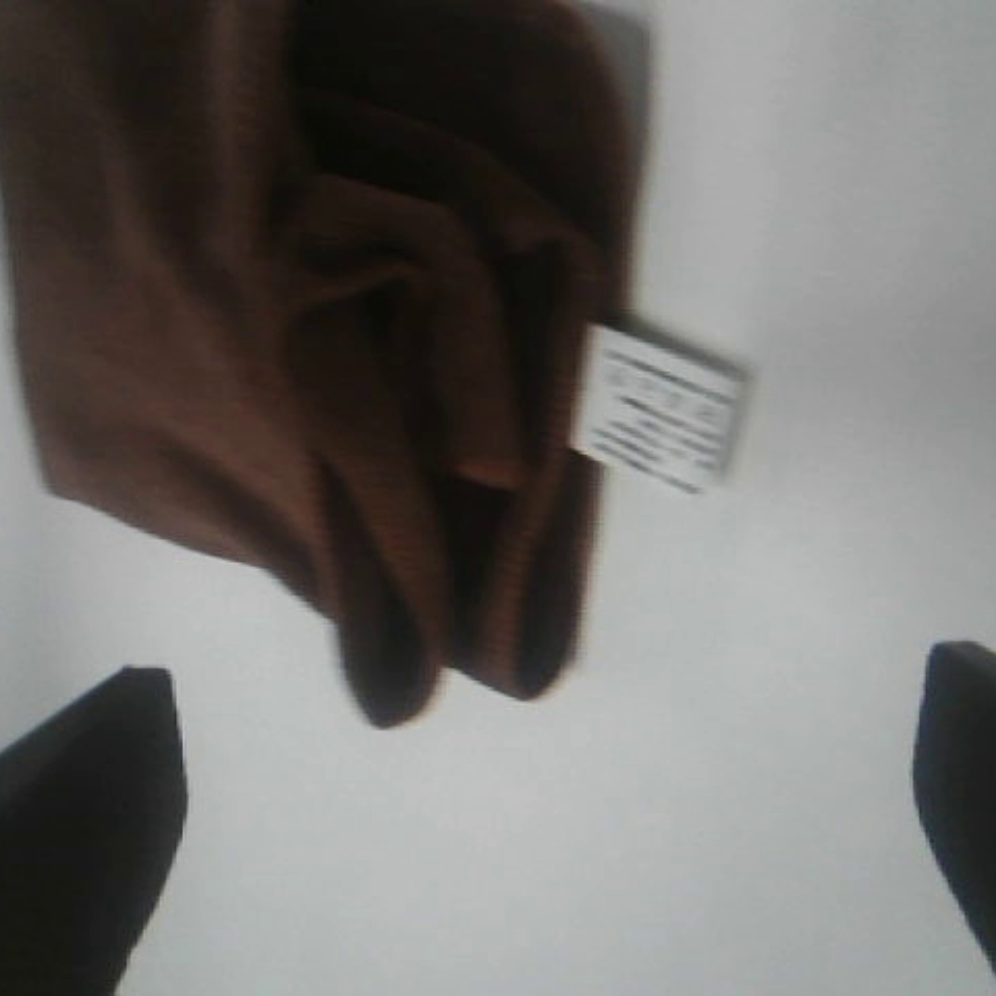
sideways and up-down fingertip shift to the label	Right by 0.9 inches, up by 0.7 inches.
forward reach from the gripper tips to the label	2.6 inches.
